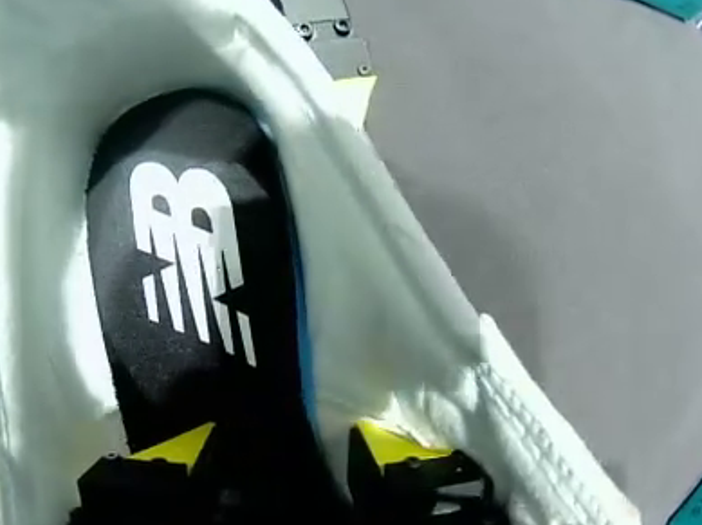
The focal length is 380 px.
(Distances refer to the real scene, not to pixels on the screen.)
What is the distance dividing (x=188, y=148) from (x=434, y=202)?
0.310ft

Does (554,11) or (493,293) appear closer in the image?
(493,293)

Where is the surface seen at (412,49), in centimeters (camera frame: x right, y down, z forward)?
(3.2, -9.9, 15.9)

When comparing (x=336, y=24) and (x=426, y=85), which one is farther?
(x=426, y=85)

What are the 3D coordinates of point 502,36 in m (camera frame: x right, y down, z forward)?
(0.087, -0.122, 0.171)

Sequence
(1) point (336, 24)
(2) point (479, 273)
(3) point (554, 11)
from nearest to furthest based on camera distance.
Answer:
(1) point (336, 24)
(2) point (479, 273)
(3) point (554, 11)

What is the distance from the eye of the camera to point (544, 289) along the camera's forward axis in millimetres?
156

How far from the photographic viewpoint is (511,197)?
15.8 centimetres

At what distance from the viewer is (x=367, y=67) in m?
0.099

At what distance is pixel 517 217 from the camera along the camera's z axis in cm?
15.7

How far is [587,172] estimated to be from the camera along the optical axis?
170mm

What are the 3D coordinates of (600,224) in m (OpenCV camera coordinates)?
(0.130, -0.021, 0.167)

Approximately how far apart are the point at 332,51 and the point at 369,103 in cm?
5.5

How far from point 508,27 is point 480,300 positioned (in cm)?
15.2

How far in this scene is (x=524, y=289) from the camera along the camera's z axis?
0.154 m

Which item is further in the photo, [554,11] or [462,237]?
[554,11]

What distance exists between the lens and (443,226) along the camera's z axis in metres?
0.150

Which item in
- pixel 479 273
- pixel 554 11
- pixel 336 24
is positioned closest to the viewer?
pixel 336 24

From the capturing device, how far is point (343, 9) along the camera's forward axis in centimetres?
10.1

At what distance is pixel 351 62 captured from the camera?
0.099 meters

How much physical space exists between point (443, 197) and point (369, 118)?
44 mm

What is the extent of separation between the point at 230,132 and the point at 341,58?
0.040 meters

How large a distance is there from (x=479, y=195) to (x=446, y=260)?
33mm
